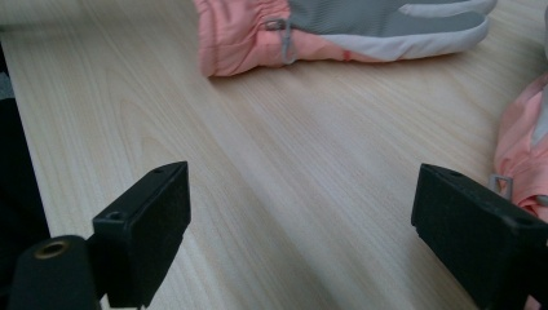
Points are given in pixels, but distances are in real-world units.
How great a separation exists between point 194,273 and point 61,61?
0.714 ft

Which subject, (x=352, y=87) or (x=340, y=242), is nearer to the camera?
(x=340, y=242)

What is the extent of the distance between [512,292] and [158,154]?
17.3 cm

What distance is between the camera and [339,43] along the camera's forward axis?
183mm

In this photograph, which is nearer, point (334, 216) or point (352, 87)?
point (334, 216)

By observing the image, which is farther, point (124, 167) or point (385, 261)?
point (124, 167)

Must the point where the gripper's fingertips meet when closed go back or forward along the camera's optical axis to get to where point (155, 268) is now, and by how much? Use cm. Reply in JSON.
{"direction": "back", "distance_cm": 3.8}

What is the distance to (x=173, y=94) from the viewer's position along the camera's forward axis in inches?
7.94

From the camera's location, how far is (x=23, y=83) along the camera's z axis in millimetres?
225

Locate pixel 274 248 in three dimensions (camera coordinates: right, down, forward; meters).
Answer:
(0.001, 0.047, 0.141)

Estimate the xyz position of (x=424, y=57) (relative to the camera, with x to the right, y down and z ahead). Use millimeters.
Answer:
(106, -68, 195)

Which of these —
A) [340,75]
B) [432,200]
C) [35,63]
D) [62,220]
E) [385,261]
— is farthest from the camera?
[35,63]

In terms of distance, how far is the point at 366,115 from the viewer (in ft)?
0.577

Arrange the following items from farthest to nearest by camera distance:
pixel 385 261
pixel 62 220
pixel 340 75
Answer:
pixel 340 75
pixel 62 220
pixel 385 261

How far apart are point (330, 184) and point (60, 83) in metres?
0.223

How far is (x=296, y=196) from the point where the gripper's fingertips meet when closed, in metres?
0.045

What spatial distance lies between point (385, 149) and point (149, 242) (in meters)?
0.136

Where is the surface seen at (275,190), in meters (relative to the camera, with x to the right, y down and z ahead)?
(0.001, 0.020, 0.157)

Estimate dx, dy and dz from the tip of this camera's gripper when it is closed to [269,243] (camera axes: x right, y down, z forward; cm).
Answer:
(-1.1, 3.9, 3.0)

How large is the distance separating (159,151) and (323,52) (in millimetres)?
127

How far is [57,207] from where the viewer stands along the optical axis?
0.543 feet

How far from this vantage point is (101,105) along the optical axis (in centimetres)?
20.4

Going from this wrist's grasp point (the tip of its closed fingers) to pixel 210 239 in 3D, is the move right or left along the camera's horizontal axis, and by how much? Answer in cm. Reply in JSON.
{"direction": "left", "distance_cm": 4.2}

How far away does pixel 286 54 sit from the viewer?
0.189 meters

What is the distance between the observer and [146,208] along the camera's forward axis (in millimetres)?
70

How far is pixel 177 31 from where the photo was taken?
0.238 metres

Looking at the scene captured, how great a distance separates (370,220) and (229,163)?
0.278 feet
